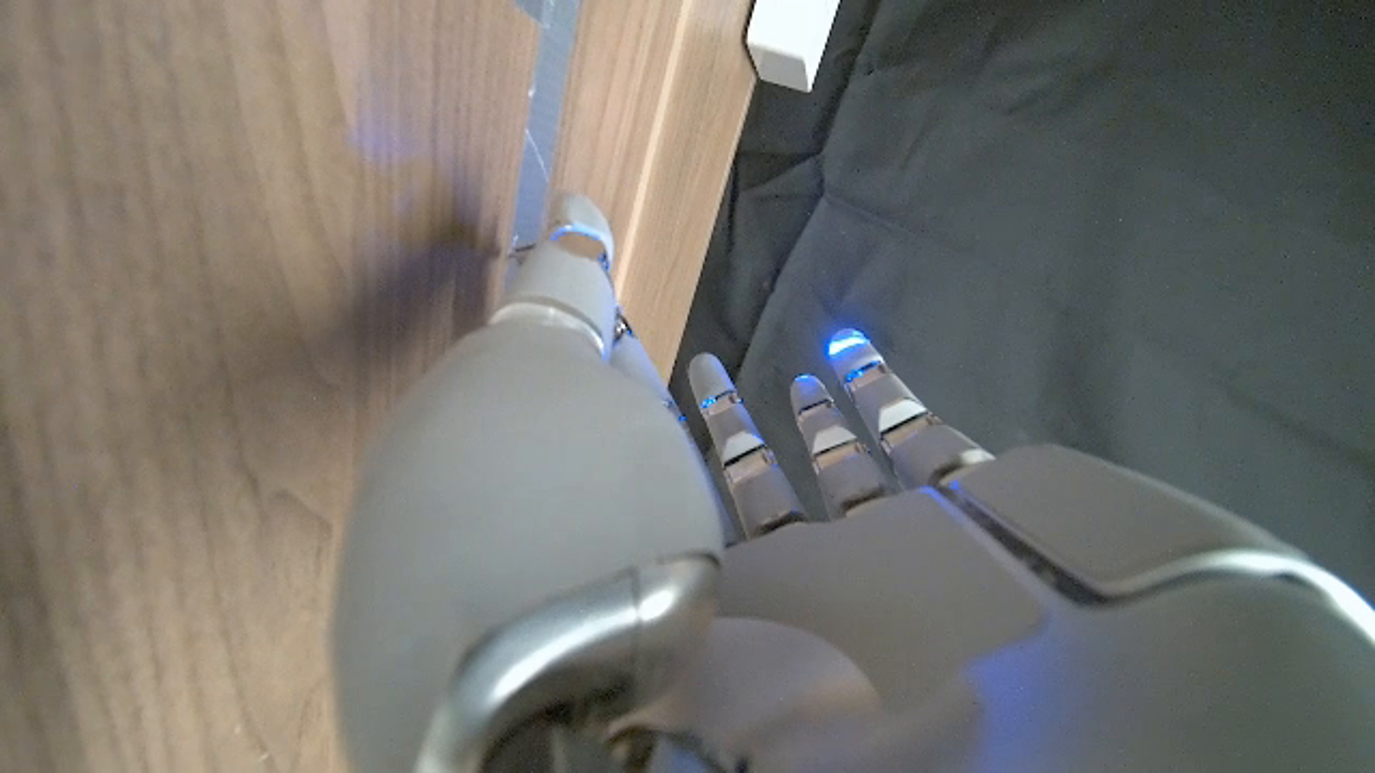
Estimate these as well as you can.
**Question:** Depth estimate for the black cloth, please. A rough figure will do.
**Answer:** 412mm

